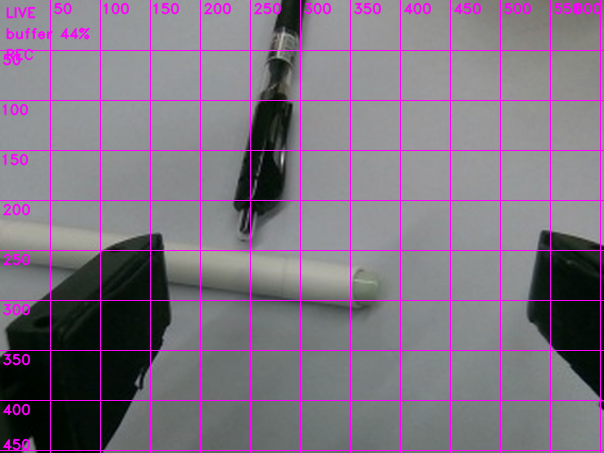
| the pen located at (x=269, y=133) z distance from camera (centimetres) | 14.8 |
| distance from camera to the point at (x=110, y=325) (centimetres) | 6.9 |
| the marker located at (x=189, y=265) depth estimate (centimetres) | 12.7 |
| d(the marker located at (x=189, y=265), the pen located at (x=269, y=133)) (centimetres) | 5.5 |
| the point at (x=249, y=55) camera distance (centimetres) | 18.0 |
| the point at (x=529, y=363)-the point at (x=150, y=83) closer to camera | point at (x=529, y=363) |
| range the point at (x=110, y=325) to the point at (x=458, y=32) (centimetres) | 19.0 |
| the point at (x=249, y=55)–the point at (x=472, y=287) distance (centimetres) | 13.2 |
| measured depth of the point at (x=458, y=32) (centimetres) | 18.7 |
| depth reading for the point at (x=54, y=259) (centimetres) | 13.0 |
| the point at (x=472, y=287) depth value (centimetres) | 13.3 |
